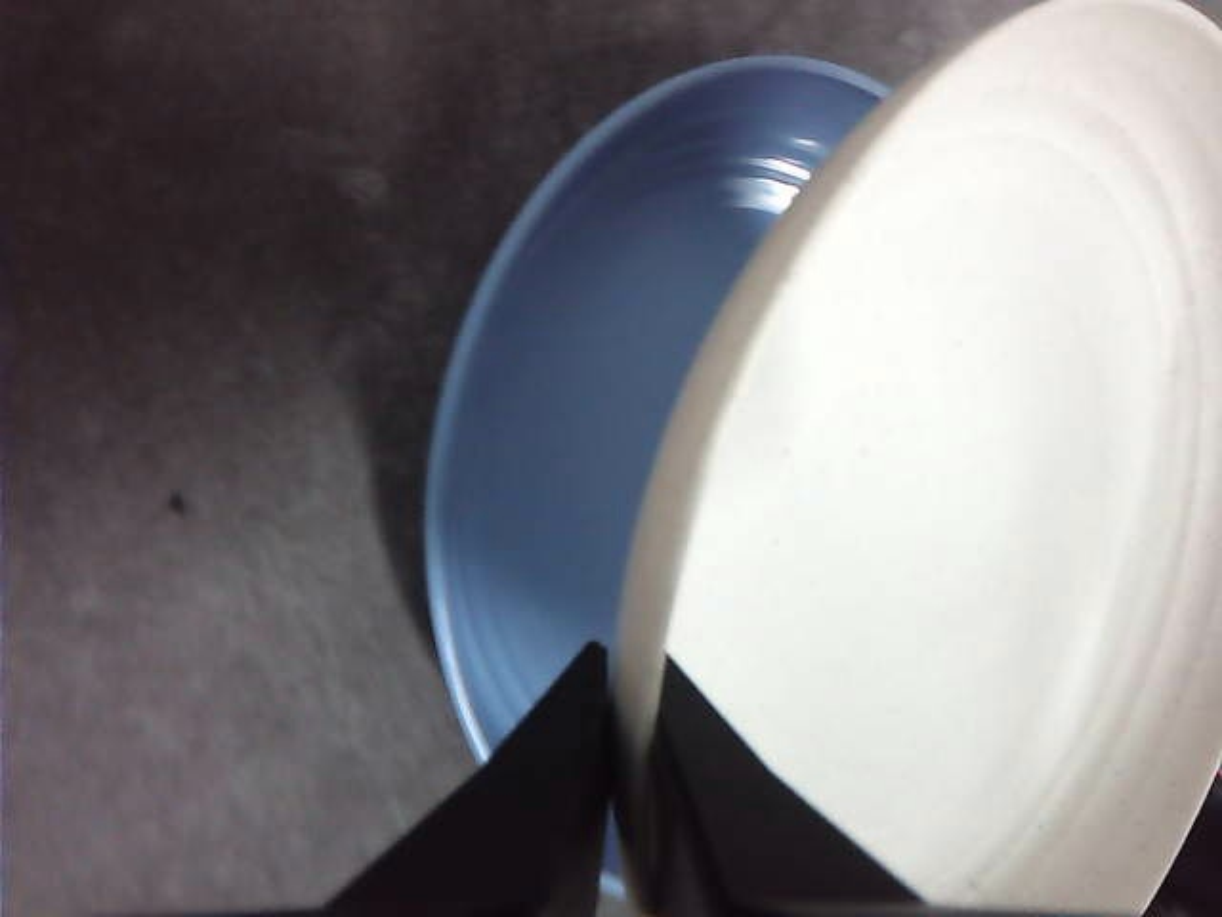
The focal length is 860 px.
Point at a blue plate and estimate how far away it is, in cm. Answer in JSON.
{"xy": [573, 402], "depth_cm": 19.8}
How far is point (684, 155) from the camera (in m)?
0.200
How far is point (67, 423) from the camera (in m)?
0.150
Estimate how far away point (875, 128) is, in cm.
9.8
